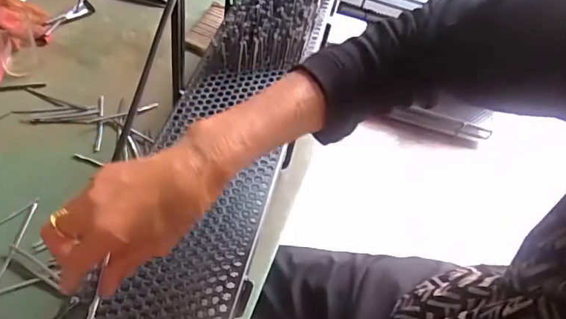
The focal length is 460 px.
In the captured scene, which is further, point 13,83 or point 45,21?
point 45,21

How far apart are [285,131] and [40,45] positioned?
0.52 m

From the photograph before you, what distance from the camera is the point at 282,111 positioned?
0.35 meters

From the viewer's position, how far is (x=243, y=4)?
0.62 meters

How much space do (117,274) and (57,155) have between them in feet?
0.99

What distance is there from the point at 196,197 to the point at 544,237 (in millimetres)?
235

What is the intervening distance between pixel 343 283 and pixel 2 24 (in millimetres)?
608

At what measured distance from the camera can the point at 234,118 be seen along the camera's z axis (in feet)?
1.13

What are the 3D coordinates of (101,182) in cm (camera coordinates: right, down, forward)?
(-13.0, 1.6, 30.8)

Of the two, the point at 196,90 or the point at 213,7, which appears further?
the point at 213,7

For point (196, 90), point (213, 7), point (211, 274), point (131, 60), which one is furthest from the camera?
point (213, 7)

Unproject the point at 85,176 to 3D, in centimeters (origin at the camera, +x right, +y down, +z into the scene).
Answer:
(-25.1, 2.0, 54.8)

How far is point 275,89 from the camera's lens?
0.36 metres

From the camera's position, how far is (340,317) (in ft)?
1.80

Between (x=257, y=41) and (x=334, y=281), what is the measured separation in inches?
12.12

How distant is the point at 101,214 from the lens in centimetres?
29.4

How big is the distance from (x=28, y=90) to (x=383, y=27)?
500 millimetres

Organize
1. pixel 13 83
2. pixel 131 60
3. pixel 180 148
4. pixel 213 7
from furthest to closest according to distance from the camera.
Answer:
pixel 213 7, pixel 131 60, pixel 13 83, pixel 180 148

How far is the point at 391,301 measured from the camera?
562mm

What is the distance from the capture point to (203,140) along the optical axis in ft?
1.08

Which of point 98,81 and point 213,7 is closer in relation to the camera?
point 98,81

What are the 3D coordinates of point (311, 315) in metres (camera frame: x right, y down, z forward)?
(0.032, 0.191, 0.561)

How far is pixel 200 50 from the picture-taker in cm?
73.6
